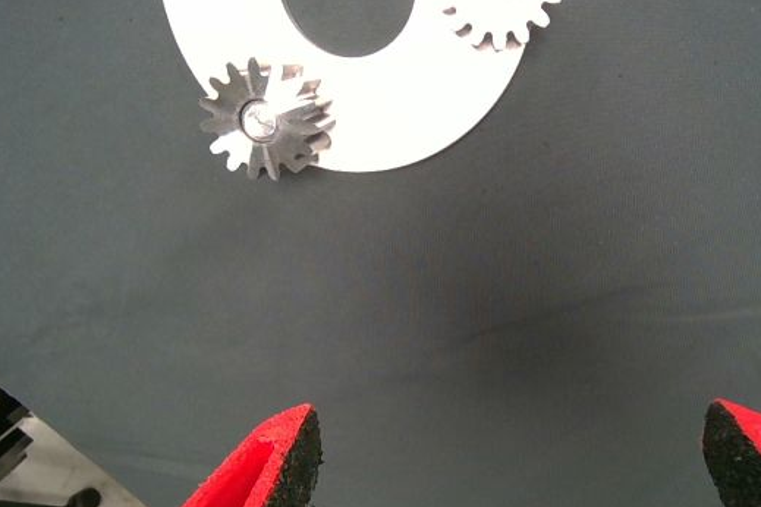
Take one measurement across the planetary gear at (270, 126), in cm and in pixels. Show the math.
Real size ≈ 3.4 cm
Endpoints: (246, 70), (288, 168)
Size in the image = √((288 − 246)² + (168 − 70)²) = 107 px
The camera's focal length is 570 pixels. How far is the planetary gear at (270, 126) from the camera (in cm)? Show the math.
Distance = focal length × real size / size in the image = 570 × 3.4 / 107 = 18.1 cm
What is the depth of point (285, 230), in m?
0.243
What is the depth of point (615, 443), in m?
0.282
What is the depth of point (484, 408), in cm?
27.7
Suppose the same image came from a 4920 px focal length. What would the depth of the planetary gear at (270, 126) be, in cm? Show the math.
Distance = focal length × real size / size in the image = 4920 × 3.4 / 107 = 156.3 cm
